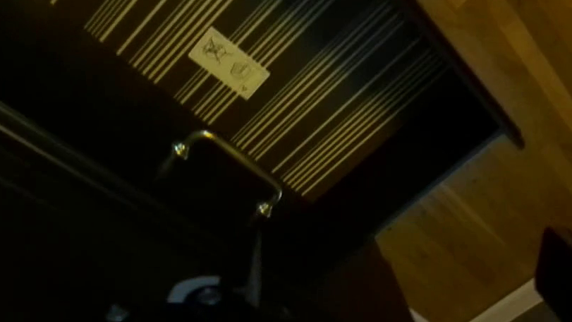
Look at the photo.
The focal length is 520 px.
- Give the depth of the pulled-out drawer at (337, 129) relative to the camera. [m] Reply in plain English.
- It's 0.764 m away.
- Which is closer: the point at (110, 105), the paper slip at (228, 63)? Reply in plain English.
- The point at (110, 105), it seems.
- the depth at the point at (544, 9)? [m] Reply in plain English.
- Somewhere near 1.395 m.
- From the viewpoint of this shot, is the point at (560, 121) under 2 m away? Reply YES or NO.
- YES
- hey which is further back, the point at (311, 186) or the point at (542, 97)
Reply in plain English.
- The point at (542, 97), I'd say.
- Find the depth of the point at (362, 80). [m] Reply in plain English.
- About 0.728 m.
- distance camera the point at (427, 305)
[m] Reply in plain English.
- The point at (427, 305) sits about 2.097 m away.
